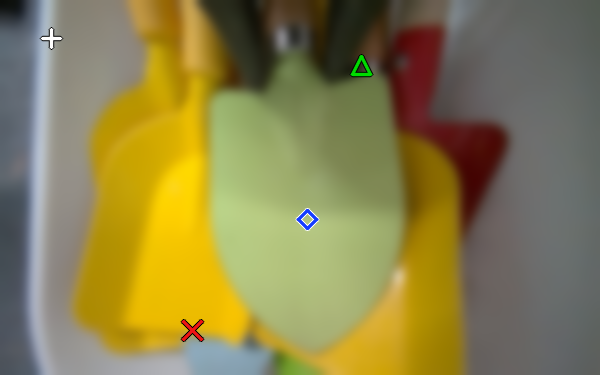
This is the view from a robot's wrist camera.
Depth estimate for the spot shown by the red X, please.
0.085 m.
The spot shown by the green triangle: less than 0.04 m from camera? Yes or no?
No.
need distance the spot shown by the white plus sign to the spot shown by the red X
0.113 m.
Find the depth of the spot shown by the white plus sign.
0.074 m.
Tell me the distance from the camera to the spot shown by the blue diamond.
0.077 m.
